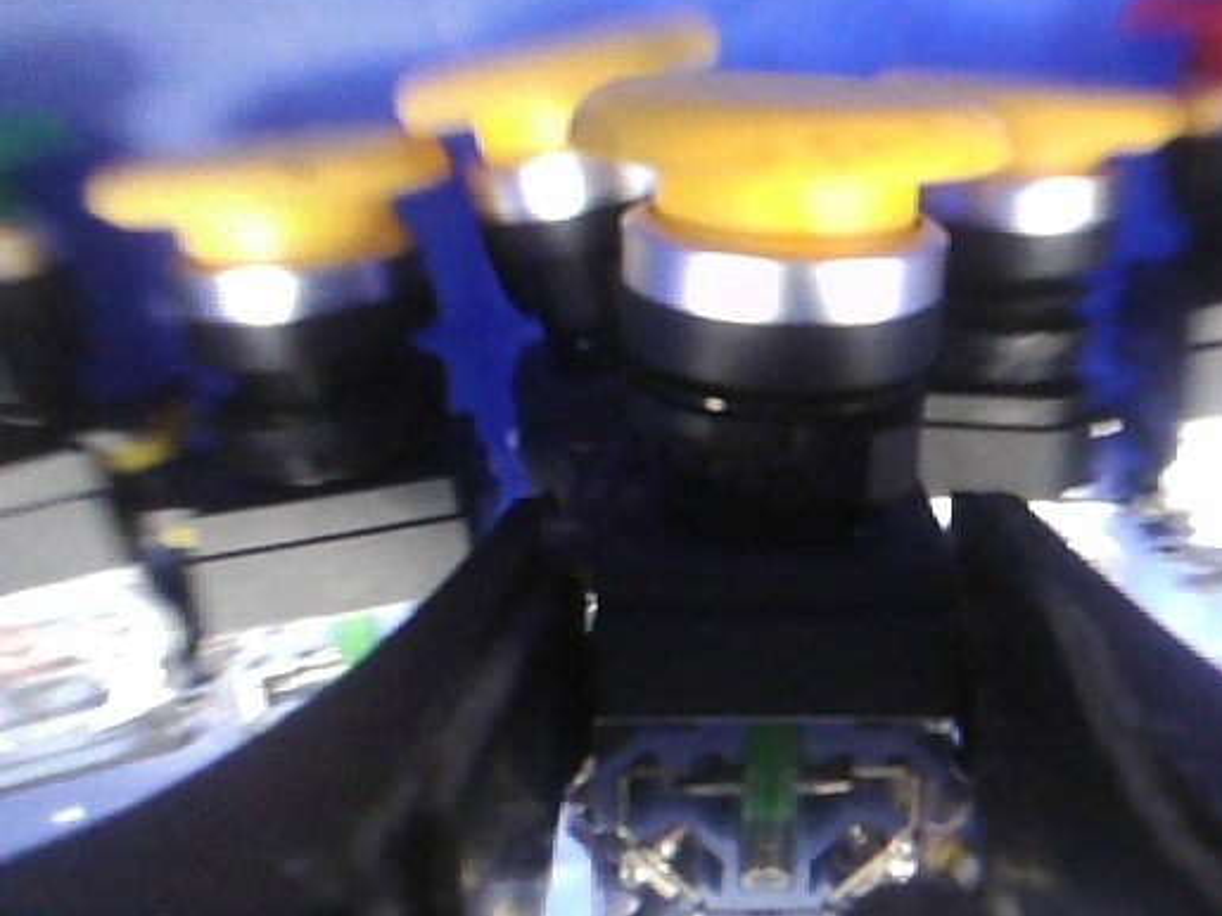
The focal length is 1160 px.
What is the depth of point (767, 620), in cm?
10.3
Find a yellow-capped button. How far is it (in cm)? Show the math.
Pixel: (302, 200)
Opposite edges: (263, 140), (275, 261)
Size in pixels = √((275 − 263)² + (261 − 140)²) = 122 px
Physical size ≈ 1.5 cm
Distance from the camera = focal length × physical size ÷ size in pixels = 1160 × 1.5 ÷ 122 = 14.3 cm
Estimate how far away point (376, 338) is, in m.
0.140
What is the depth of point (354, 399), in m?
0.139
